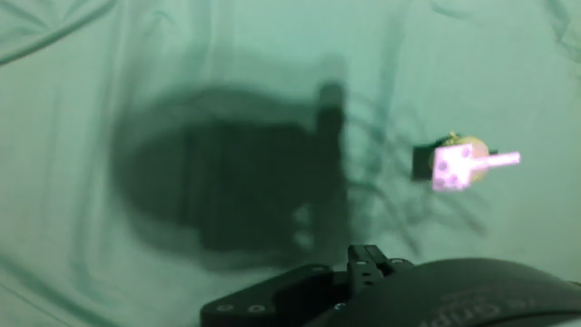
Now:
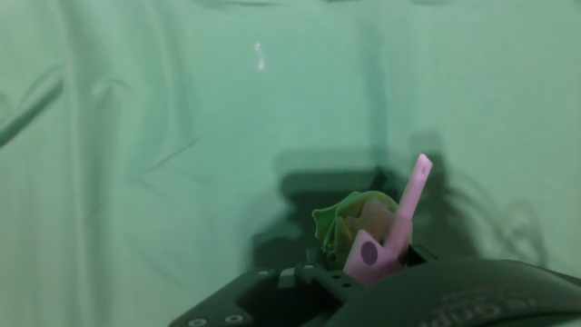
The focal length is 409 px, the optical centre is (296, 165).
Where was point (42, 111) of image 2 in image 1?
[87, 24]
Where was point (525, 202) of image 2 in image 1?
[472, 192]
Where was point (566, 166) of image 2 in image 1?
[510, 171]
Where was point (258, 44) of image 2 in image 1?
[300, 12]
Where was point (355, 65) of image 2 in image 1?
[376, 52]
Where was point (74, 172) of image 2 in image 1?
[108, 88]
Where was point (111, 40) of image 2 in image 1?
out of view
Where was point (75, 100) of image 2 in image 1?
[123, 22]
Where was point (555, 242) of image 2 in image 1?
[485, 226]
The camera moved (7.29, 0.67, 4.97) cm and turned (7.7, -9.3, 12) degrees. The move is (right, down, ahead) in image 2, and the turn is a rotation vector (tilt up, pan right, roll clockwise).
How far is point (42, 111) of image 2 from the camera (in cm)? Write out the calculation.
In image 1: (87, 24)
Lens distortion: small
Without the rotation = (87, 24) rotated by (-7.7, 9.3, -12) degrees = (153, 125)
Parallax in x = 153 - 42 = 111 px
Pixels from centre = 153 - 296 = -143 px
Depth = (focal length · move right - pixels from centre · move ahead) / parallax = (409 · 7.29 - (-143) · 4.97) / 111 = (2981.61 - (-710.71)) / 111 = 3692.32 / 111 = 33.3 cm
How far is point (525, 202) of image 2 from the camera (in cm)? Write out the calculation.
In image 1: (472, 192)
Lens distortion: small
Without the rotation = (472, 192) rotated by (-7.7, 9.3, -12) degrees = (568, 204)
Parallax in x = 568 - 525 = 43 px
Pixels from centre = 568 - 296 = 272 px
Depth = (focal length · move right - pixels from centre · move ahead) / parallax = (409 · 7.29 - 272 · 4.97) / 43 = (2981.61 - 1351.84) / 43 = 1629.77 / 43 = 37.9 cm
